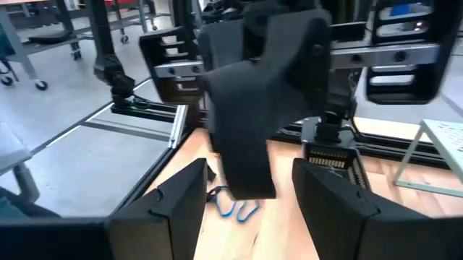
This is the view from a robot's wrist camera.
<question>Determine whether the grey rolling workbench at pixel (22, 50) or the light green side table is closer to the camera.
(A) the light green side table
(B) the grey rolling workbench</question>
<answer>(A) the light green side table</answer>
